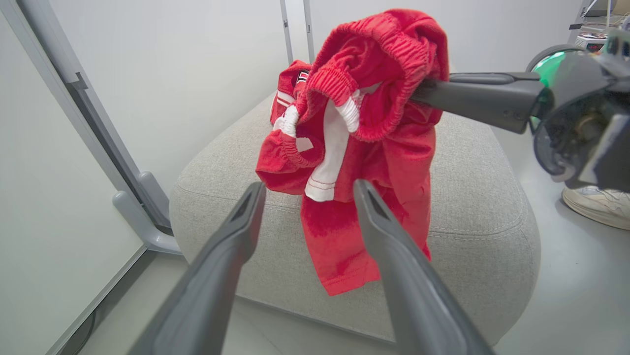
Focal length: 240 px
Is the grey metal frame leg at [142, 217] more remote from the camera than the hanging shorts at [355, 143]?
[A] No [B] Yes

B

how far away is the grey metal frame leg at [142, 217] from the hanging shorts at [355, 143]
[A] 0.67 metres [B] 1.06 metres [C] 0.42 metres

A

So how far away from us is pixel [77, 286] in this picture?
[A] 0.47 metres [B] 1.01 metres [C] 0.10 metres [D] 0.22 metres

A

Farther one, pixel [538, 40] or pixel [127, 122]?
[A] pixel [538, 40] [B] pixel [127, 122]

A

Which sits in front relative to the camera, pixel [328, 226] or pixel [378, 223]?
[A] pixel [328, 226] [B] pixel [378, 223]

B

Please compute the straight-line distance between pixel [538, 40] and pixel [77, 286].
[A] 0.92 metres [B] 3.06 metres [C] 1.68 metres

C

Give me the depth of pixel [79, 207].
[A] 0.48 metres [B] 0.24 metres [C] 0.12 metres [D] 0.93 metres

A

